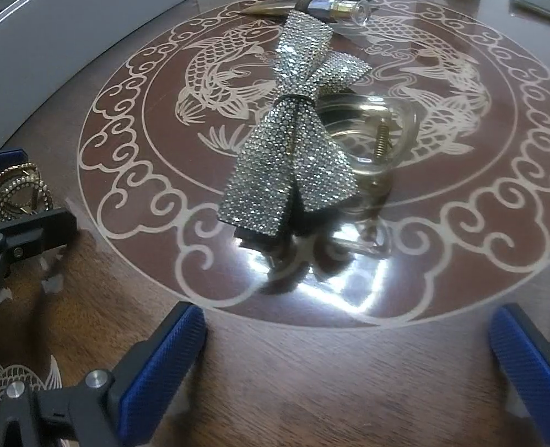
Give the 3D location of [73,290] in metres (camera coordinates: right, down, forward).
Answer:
(-0.105, 0.035, 0.150)

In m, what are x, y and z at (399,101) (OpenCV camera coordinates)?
(0.073, -0.074, 0.184)

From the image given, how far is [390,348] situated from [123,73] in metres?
0.300

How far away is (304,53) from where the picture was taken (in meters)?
0.119

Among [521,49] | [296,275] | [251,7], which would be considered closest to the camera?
[296,275]

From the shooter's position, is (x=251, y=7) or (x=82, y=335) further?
(x=251, y=7)

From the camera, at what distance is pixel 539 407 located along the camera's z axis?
5.9cm

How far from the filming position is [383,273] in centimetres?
12.8

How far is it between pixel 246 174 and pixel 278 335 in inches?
2.37

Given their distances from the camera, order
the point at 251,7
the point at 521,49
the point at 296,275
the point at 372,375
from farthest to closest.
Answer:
the point at 251,7
the point at 521,49
the point at 296,275
the point at 372,375

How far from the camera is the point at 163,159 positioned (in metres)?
0.188

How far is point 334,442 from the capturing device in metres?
0.097

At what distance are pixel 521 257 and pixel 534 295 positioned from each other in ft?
0.062

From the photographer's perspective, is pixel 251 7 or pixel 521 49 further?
pixel 251 7

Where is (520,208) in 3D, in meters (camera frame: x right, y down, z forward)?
(0.115, -0.006, 0.130)

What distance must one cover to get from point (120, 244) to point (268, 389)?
10.1 cm

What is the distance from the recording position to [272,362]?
0.385ft

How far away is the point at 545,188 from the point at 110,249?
0.741ft

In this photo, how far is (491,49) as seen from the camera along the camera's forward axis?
21.1cm

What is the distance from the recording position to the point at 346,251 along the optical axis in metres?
0.137

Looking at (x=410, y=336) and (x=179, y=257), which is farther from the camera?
(x=179, y=257)

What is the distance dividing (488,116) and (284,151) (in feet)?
0.462

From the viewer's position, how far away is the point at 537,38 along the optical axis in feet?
0.724
